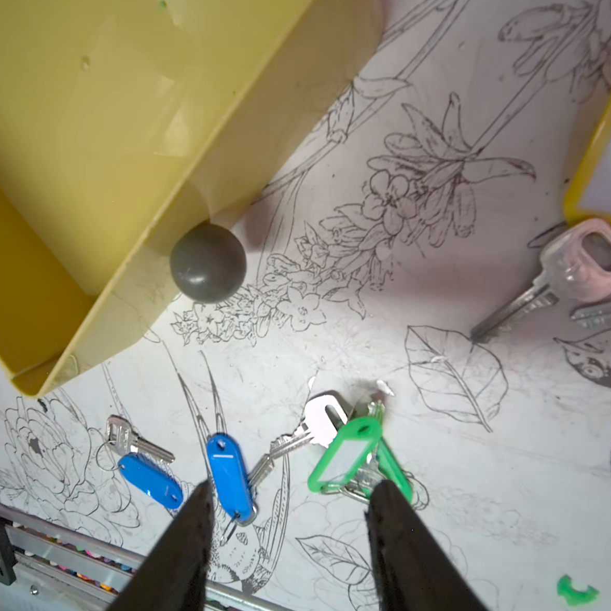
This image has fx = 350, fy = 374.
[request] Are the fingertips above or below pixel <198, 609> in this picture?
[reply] above
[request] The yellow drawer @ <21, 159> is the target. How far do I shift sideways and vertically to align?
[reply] 6.0 inches left, then 2.7 inches up
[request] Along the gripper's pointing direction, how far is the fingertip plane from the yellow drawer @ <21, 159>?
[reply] about 5.5 inches
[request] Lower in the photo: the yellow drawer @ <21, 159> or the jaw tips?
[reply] the jaw tips
